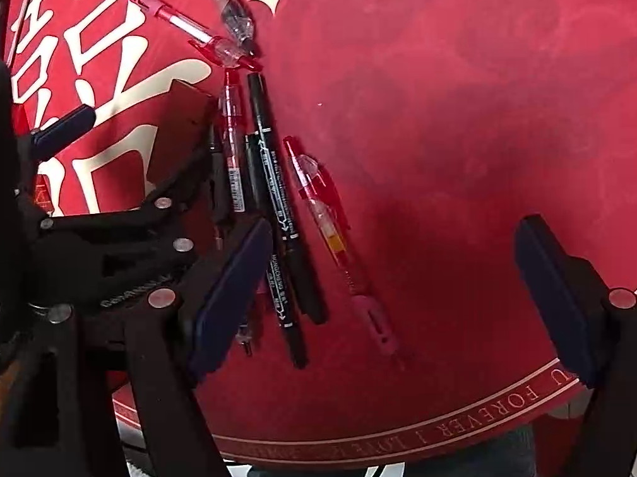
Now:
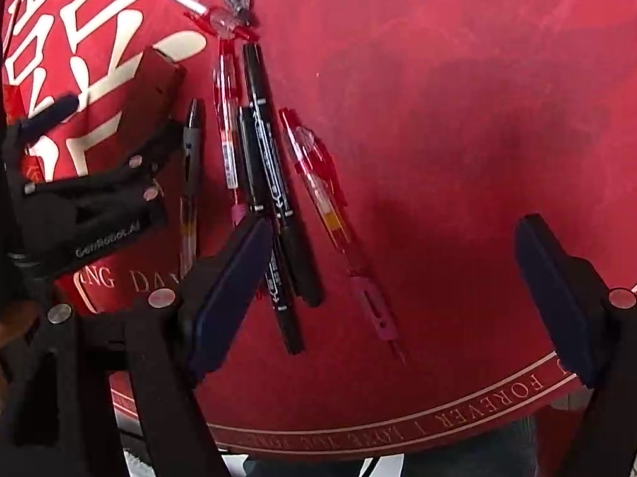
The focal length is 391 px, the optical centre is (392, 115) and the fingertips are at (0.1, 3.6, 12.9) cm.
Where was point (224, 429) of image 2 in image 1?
[229, 441]
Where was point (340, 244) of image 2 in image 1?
[343, 265]
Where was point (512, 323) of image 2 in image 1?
[510, 331]
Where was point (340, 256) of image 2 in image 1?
[343, 276]
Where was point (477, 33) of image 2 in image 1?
[475, 61]
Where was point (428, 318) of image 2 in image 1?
[428, 332]
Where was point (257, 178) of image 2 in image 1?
[263, 201]
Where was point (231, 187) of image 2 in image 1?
[238, 210]
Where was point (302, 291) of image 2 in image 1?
[307, 310]
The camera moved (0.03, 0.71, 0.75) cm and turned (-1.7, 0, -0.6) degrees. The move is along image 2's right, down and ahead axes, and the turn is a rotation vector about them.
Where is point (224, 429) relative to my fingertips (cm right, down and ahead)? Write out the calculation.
Same point in image 1: (229, 441)
Lens distortion: too large to triangulate
Depth by eye: about 20.3 cm
Right of the camera: about -12.7 cm
Down from the camera: about 23.8 cm
From the fingertips = (right, down, depth) - fingertips = (-12.7, 23.8, 20.3) - (0.1, 3.6, 12.9) = (-12.8, 20.2, 7.4) cm
Between the fingers? no
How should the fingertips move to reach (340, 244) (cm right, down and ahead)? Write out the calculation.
Same point in image 1: (343, 265)
Lens distortion: small
Without the rotation = (343, 265) rotated by (1.7, 0, 0.6) degrees = (342, 251)
Disparity in y = 251 - 244 = 7 px, too small to triangulate
Depth by eye: about 18.3 cm
Right of the camera: about -2.5 cm
Down from the camera: about 6.3 cm
From the fingertips = (right, down, depth) - fingertips = (-2.5, 6.3, 18.3) - (0.1, 3.6, 12.9) = (-2.6, 2.7, 5.4) cm
Between the fingers? no
